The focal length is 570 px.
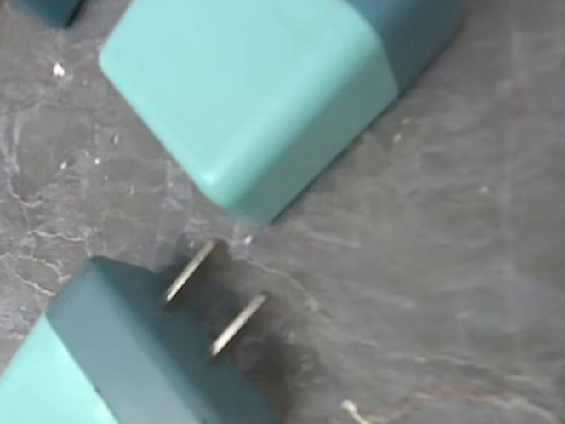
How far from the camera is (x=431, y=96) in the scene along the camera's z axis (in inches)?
4.41

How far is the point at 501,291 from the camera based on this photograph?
0.102m

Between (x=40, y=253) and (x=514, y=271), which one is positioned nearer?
(x=514, y=271)

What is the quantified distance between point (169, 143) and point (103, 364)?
1.43 inches

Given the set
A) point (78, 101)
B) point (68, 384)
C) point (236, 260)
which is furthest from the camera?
point (78, 101)

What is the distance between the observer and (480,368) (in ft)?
0.328

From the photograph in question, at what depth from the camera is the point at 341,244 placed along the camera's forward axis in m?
0.110

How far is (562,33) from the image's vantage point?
0.358 feet

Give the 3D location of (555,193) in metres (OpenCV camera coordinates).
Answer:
(0.041, -0.001, 0.104)

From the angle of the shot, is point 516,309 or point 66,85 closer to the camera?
point 516,309

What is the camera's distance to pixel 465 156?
0.355 ft

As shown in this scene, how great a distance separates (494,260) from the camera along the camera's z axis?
0.103 m

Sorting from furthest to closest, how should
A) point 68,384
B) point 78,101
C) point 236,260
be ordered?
1. point 78,101
2. point 236,260
3. point 68,384

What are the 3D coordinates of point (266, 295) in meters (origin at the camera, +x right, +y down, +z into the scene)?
(-0.004, 0.015, 0.112)

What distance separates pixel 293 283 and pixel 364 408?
25 mm

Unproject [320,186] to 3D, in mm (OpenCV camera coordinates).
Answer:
(6, -4, 114)

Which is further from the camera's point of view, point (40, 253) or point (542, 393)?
point (40, 253)

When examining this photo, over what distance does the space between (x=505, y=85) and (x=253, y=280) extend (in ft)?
0.166

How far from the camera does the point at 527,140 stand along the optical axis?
0.106 meters

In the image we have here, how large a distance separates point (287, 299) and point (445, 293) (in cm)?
2.7

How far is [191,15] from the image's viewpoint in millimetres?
99
